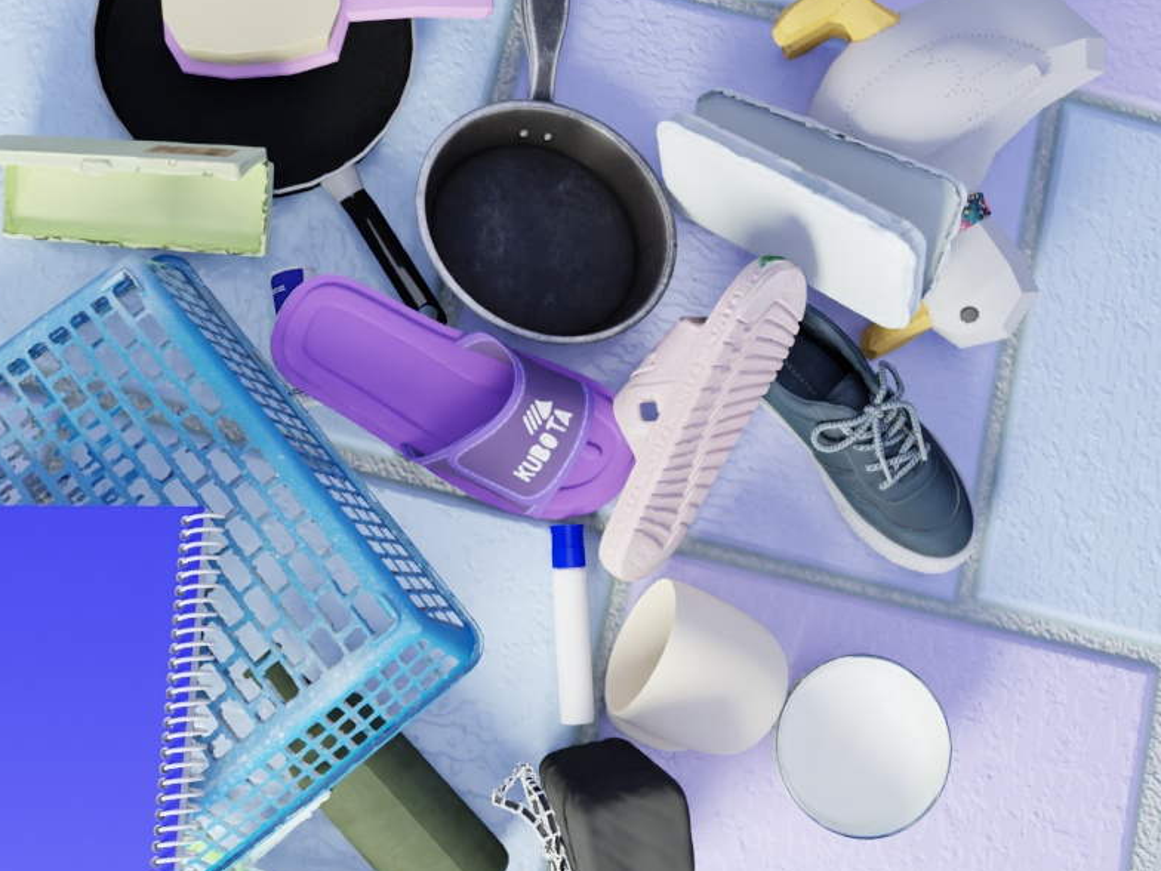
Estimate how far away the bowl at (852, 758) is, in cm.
91.2
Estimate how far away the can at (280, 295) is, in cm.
93.6
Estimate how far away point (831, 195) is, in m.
0.862
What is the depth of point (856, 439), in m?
0.888
